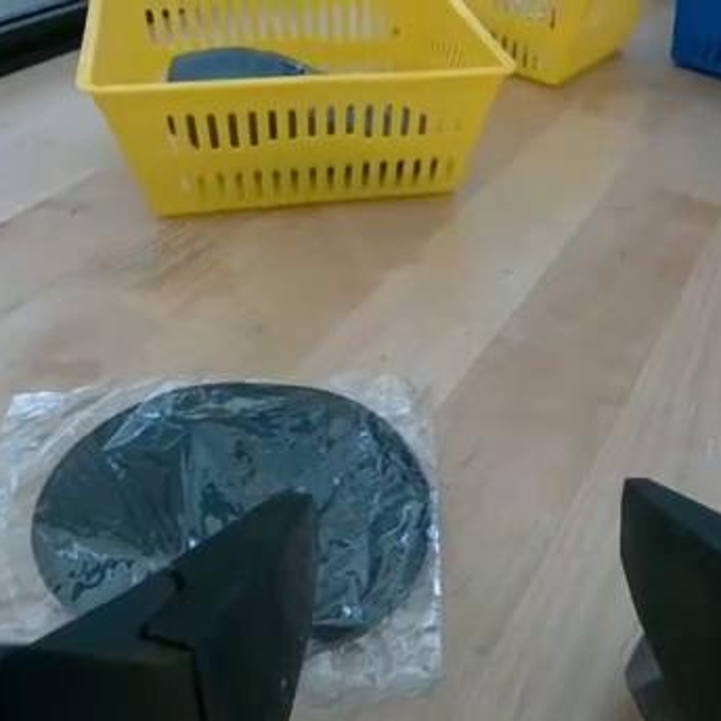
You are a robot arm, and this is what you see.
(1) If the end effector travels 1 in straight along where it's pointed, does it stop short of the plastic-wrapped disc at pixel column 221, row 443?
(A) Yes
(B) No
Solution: (A)
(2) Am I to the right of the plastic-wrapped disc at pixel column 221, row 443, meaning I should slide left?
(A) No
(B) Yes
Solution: (B)
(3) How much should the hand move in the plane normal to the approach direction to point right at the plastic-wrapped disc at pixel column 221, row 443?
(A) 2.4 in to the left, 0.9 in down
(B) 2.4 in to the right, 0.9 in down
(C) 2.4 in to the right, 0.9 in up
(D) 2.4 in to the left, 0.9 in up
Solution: (A)
